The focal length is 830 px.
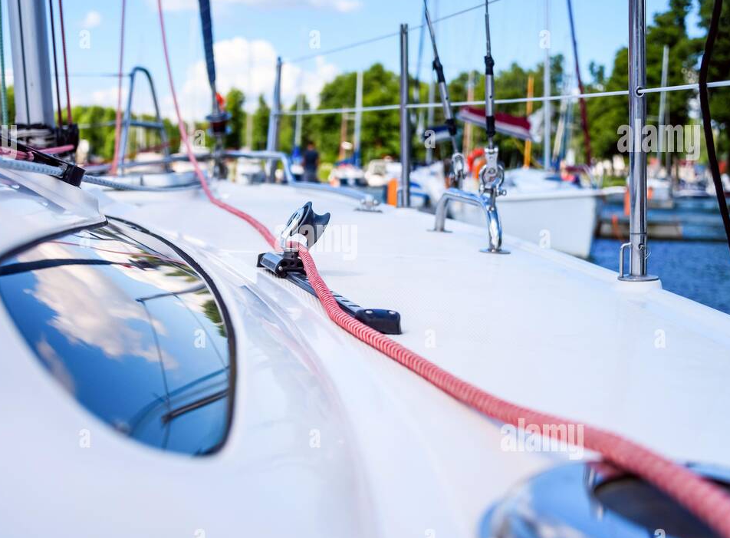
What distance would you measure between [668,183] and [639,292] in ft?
87.6

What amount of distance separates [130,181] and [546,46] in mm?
4373

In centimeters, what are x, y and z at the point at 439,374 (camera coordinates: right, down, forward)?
(11, 16, 123)

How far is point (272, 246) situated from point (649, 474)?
1835 millimetres

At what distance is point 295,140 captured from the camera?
24652mm

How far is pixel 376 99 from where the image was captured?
4409cm

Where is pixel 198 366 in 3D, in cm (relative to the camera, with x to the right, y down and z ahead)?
(-22, 13, 108)

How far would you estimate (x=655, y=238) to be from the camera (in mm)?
17790

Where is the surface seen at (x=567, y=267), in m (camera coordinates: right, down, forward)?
(0.63, 0.00, 2.63)

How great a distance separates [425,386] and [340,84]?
49.1m

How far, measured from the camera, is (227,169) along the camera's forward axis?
5894 millimetres

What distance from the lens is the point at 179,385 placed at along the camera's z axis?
99 cm

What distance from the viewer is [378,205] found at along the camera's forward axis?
413 centimetres

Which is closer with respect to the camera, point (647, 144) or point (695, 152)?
point (647, 144)

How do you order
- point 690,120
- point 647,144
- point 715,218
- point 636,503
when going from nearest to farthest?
point 636,503
point 647,144
point 715,218
point 690,120

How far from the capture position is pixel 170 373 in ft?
3.32

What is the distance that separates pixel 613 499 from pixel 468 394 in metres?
0.36

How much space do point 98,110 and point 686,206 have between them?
38.3 metres

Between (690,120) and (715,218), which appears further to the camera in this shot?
(690,120)

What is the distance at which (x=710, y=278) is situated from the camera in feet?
41.2

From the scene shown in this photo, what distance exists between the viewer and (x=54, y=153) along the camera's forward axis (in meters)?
2.77

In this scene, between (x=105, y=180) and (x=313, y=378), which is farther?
(x=105, y=180)

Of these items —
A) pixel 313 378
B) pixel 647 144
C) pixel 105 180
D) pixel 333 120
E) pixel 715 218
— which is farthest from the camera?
pixel 333 120
